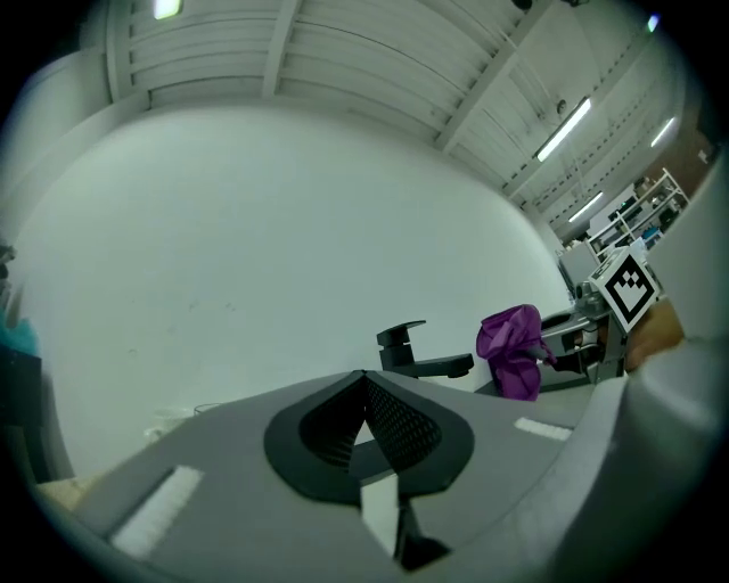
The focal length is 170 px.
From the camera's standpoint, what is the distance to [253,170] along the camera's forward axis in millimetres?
420

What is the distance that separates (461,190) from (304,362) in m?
1.437

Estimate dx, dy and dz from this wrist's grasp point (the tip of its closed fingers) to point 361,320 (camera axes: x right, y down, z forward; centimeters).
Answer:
(-1.4, 0.8, 22.4)

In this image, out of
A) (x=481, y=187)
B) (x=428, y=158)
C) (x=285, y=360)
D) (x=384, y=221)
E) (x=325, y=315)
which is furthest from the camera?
(x=481, y=187)

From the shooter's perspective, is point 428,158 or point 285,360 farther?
point 428,158

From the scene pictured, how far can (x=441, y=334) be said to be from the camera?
39.2cm

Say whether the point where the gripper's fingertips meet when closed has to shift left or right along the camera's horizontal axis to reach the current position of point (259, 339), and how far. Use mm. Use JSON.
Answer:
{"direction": "left", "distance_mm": 181}

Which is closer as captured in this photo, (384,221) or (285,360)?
(285,360)

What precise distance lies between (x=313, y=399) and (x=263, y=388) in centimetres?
22.2

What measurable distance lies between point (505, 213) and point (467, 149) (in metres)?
1.418

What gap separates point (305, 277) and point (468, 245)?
68.2cm

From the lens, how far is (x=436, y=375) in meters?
0.172

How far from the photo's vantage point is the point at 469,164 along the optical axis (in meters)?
2.161

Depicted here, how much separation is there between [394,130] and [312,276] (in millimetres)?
1988

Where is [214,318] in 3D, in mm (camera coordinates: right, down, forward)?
(-252, 49, 234)

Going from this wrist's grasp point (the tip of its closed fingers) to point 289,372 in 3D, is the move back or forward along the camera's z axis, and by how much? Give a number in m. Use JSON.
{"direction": "forward", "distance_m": 0.136}

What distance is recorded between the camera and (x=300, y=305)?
11.93 inches

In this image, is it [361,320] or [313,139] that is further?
[313,139]

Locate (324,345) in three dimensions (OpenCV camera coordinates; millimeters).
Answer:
(-71, 98, 287)

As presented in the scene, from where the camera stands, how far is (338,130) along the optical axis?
32.97 inches

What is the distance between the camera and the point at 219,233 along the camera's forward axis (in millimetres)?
298

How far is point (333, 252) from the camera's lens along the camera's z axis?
38.4cm

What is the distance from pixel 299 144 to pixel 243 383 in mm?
868

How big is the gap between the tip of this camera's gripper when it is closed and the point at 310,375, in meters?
0.195

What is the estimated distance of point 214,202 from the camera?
32.4cm

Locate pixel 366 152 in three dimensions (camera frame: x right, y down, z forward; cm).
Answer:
(0.8, -72.6, 76.5)

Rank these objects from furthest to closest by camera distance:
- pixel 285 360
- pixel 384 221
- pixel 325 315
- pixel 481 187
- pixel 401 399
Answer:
pixel 481 187 > pixel 384 221 > pixel 325 315 > pixel 285 360 > pixel 401 399
